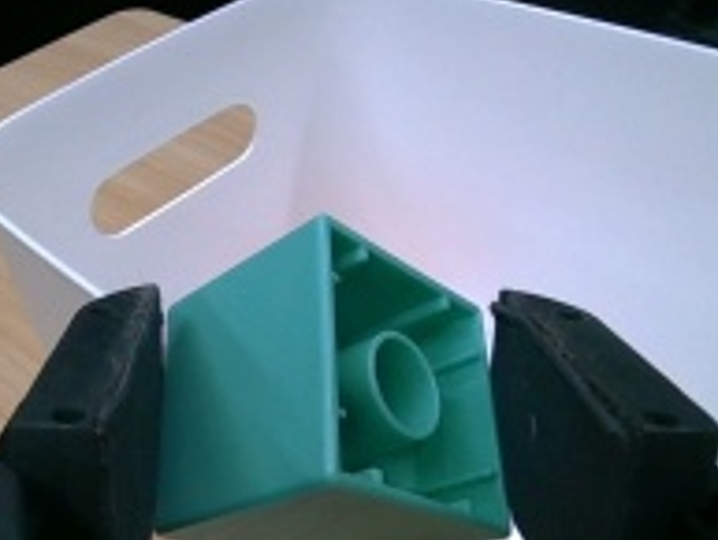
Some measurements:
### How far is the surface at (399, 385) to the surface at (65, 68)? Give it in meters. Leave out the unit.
0.575

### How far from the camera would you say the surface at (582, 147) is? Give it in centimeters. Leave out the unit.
29.4

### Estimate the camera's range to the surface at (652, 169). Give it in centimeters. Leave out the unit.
28.1

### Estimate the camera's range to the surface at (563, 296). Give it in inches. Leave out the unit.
13.0

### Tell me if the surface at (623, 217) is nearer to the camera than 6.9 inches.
no

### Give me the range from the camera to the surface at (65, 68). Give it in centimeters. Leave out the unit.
60.3

